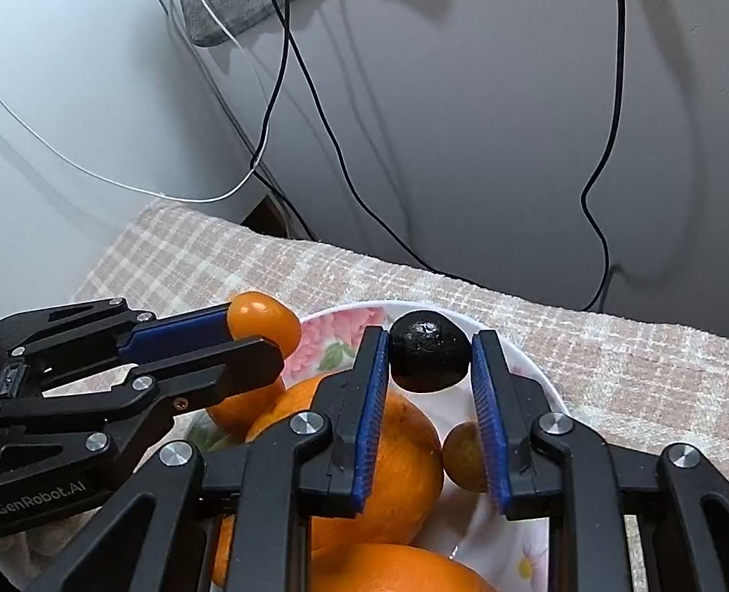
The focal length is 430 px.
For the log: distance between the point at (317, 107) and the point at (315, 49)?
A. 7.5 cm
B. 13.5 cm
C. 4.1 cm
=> A
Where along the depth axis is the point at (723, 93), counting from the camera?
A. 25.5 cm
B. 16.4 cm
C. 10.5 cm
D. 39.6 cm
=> B
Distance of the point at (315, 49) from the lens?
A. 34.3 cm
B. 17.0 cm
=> A
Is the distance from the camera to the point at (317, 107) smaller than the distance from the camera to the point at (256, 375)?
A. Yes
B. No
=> B
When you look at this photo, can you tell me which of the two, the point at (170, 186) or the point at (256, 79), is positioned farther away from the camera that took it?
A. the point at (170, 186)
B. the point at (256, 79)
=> A
